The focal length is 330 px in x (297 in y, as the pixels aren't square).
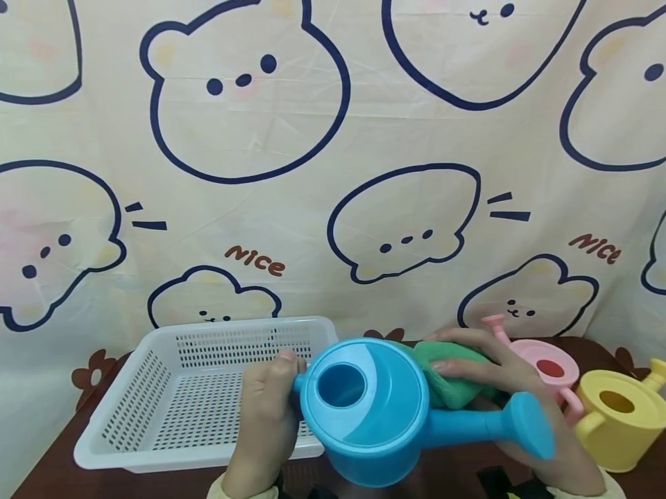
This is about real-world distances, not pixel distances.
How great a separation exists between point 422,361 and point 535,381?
90 millimetres

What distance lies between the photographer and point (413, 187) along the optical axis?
0.520 meters

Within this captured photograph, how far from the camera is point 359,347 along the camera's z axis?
274 mm

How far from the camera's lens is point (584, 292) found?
2.107 ft

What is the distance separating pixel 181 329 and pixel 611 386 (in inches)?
26.81

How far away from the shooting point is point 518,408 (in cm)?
21.6

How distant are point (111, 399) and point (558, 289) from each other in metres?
0.781

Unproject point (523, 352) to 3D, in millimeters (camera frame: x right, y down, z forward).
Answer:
(301, 181, 530)

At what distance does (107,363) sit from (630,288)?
3.251ft

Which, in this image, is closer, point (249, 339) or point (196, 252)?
point (196, 252)

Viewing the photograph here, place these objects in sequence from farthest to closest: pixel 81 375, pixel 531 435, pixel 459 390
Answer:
1. pixel 81 375
2. pixel 459 390
3. pixel 531 435

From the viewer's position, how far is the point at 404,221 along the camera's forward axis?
0.554m

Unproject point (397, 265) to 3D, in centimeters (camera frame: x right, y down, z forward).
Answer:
(11.8, 3.2, 61.1)

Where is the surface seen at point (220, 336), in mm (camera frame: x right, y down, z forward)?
(-213, 183, 624)

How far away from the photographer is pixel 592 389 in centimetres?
45.9

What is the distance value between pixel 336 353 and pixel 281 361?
46 millimetres

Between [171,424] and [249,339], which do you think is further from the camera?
[249,339]

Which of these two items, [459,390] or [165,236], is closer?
[459,390]

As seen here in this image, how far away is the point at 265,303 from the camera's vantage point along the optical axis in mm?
634

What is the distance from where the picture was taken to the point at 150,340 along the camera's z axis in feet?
1.856

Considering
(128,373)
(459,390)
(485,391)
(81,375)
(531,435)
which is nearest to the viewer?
(531,435)

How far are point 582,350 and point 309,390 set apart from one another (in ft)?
2.203

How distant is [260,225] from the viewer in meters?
0.542
